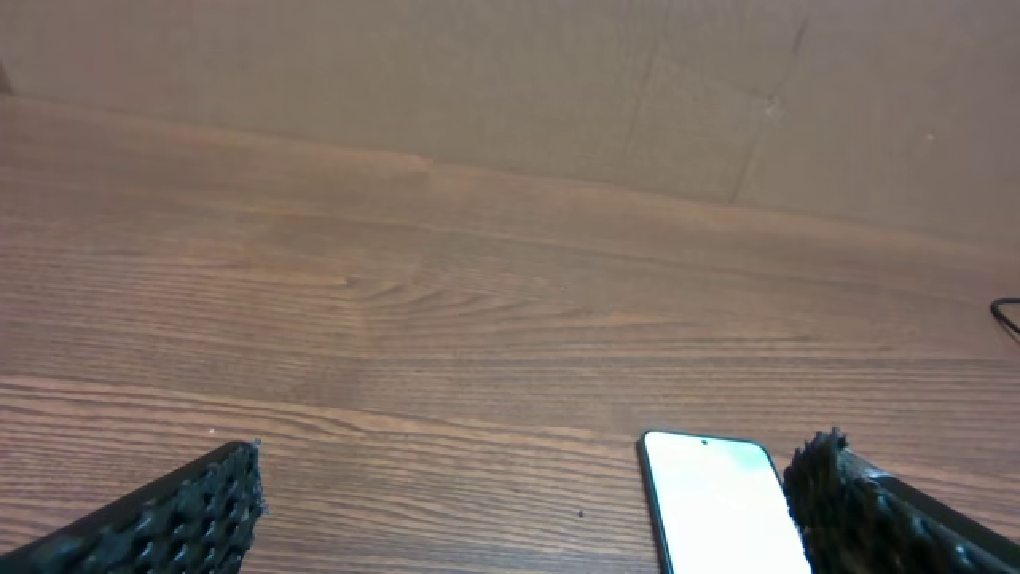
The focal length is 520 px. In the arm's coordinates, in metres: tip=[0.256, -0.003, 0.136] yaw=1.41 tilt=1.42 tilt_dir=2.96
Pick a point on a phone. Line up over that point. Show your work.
Phone: pixel (724, 525)
Where the gripper would land: below the image
Gap right in the image ~ 0.132 m
Gap up in the image ~ 0.084 m
Image right, in the arm's axes = (cos(yaw), sin(yaw)) = (cos(1.41), sin(1.41)) = (0.160, 0.987)
Image up, in the arm's axes = (-sin(yaw), cos(yaw)) = (-0.987, 0.160)
Move = gap right * image right + gap up * image up = 0.132 * (0.160, 0.987) + 0.084 * (-0.987, 0.160) = (-0.062, 0.144) m
Goal = tip + move = (0.256, -0.003) + (-0.062, 0.144) = (0.194, 0.141) m
Distance to move = sqrt((-0.062)**2 + 0.144**2) = 0.157 m
Already lined up (within 0.02 m)? 0.157 >= 0.02, so no
